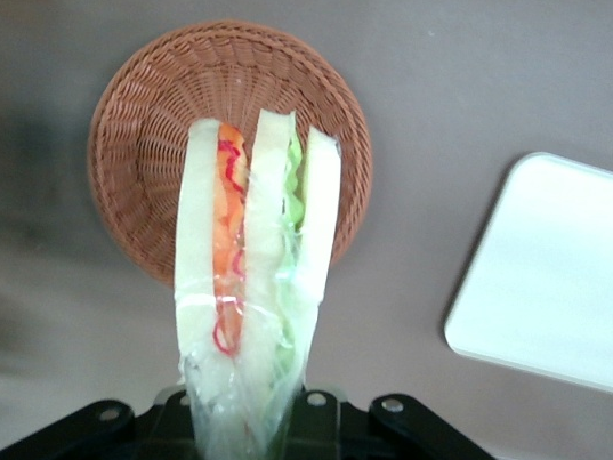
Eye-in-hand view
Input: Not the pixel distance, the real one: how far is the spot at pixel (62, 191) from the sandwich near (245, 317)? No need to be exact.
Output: My estimate is 48 cm.
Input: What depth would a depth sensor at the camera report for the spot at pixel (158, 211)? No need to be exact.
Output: It's about 51 cm away.
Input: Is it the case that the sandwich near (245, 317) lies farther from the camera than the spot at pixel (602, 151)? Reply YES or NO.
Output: NO
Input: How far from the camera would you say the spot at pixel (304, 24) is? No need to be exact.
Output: 46 cm, roughly.
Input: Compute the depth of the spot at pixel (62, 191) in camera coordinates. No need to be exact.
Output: I'd estimate 50 cm.
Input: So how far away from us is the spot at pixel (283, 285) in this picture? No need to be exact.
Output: Roughly 12 cm from the viewpoint.
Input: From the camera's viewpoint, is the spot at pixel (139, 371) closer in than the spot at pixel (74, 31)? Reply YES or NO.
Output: NO
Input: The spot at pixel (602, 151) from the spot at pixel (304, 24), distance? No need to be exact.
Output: Somewhere around 37 cm.
